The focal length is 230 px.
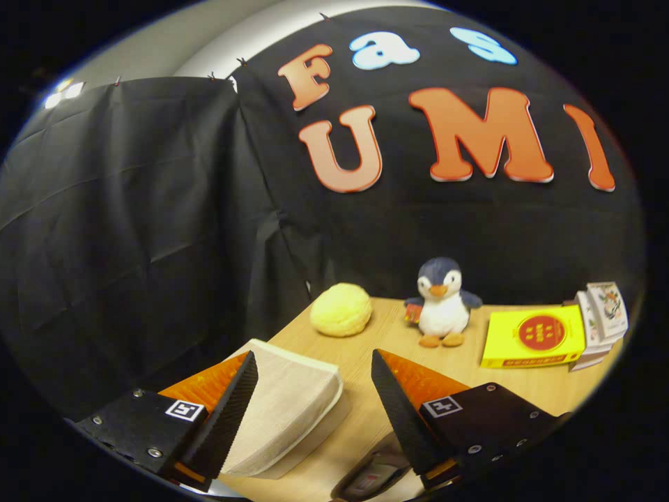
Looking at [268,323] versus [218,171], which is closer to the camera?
[218,171]

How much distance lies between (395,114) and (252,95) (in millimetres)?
755

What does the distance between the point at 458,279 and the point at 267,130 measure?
1.014m

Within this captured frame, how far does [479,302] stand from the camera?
455 millimetres

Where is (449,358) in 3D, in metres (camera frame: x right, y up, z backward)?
(0.277, -0.281, -0.429)

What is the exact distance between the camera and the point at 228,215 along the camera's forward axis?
35.88 inches

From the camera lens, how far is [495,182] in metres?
0.489

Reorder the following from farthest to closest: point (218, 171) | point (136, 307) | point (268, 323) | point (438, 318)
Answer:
point (268, 323)
point (218, 171)
point (136, 307)
point (438, 318)

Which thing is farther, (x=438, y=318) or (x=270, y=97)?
(x=270, y=97)

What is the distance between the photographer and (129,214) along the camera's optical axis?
0.558 m

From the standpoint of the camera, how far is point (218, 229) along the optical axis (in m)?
0.866

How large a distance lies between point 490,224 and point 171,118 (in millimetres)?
1300

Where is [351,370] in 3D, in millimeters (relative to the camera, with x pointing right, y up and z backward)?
(46, -320, -469)

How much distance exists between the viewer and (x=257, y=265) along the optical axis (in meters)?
0.984

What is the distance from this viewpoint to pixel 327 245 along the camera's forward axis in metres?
1.014

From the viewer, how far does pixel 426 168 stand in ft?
1.978

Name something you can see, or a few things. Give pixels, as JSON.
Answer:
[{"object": "shoe", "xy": [370, 480]}, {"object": "box", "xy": [288, 407]}]

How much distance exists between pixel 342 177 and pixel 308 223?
1.014ft
